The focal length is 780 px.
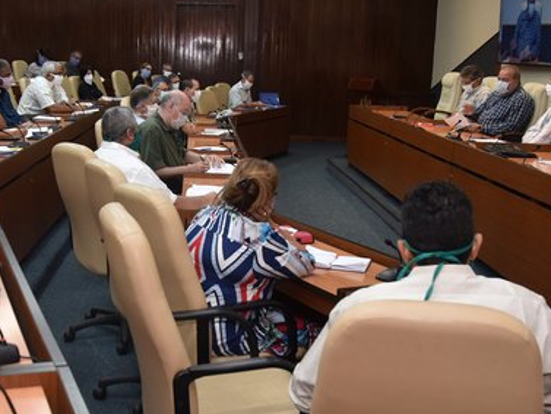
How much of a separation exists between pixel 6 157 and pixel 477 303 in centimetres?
356

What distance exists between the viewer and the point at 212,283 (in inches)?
101

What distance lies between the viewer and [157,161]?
493cm

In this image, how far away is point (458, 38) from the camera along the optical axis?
12043 millimetres

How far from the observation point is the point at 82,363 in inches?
140

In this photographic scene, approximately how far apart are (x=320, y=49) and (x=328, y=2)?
767 mm

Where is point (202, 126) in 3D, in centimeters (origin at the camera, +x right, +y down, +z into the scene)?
(-74, -80, 780)

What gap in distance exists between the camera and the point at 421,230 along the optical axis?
1.86 meters

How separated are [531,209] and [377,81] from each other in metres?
7.81

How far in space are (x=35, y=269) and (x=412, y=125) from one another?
12.3ft

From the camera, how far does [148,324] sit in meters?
1.88

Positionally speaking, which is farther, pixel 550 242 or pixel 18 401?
pixel 550 242

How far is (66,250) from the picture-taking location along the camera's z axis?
557 centimetres

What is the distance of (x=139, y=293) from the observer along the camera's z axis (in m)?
1.84

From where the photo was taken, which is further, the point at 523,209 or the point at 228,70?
the point at 228,70

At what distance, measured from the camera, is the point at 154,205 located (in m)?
2.23

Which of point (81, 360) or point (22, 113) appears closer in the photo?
point (81, 360)

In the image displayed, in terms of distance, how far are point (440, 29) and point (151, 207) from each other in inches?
452

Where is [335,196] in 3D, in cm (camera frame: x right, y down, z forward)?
(61, -10, 825)

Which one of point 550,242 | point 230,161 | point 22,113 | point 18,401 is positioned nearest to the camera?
point 18,401

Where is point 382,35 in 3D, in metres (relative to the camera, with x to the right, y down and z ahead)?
(1.75, -2.84, 13.28)

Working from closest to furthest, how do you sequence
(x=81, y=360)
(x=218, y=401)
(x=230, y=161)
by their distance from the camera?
1. (x=218, y=401)
2. (x=81, y=360)
3. (x=230, y=161)

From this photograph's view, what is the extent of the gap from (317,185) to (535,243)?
178 inches
